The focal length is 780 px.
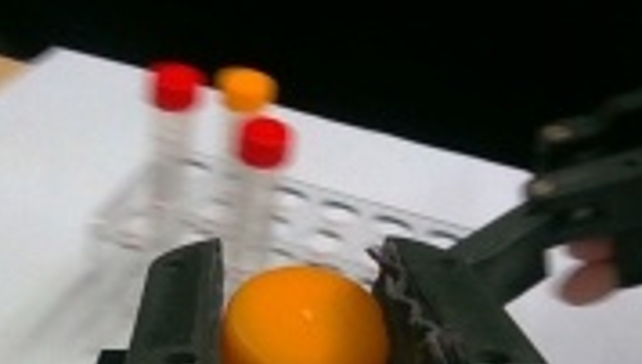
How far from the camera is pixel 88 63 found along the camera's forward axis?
0.598 meters

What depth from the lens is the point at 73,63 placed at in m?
0.595

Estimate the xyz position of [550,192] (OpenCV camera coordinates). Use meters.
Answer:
(0.059, 0.004, 0.216)

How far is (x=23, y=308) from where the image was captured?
36.2 centimetres

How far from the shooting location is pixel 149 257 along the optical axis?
312 mm

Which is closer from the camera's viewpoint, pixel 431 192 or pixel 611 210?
pixel 611 210

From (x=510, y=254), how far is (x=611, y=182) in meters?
0.032

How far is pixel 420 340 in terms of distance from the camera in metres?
0.083

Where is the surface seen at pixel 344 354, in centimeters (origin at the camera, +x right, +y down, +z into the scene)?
(0.3, 2.0, 8.9)

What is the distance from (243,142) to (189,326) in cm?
19.9

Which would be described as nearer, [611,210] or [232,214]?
[611,210]

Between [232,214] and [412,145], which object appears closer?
[232,214]

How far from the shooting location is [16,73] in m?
0.604

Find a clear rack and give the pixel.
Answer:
(337, 225)

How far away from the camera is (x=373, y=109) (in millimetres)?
1048

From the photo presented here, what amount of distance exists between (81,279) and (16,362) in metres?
0.065

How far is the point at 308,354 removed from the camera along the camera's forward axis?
0.088 metres

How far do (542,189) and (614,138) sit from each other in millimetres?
30
